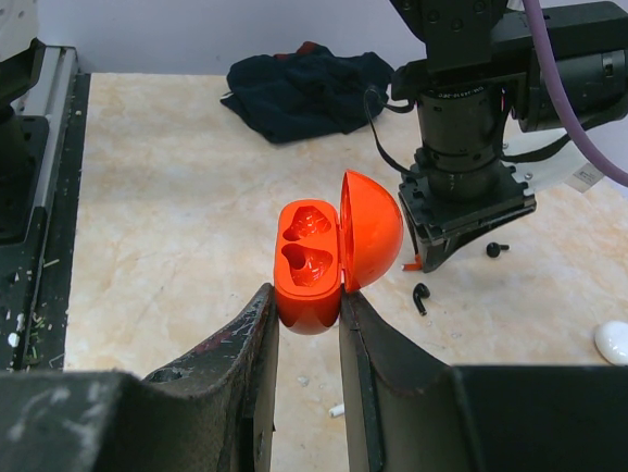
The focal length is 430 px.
**Of the spot at (x=158, y=270) and the spot at (x=460, y=127), which sits deeper in the scene?**
the spot at (x=158, y=270)

**How far does the spot at (x=614, y=143) lie from the point of view of this shot, in meters? Roughly is fine.**
0.63 m

**Can you tell me which is farther away, the spot at (x=271, y=107) or the spot at (x=536, y=64)?**
the spot at (x=271, y=107)

**Camera-wise, the spot at (x=82, y=101) or the spot at (x=198, y=234), which is closer?**
the spot at (x=198, y=234)

**Please compute the straight-line distance between the spot at (x=271, y=107) and the spot at (x=614, y=143). [meters] Roughly is fine.**
0.52 m

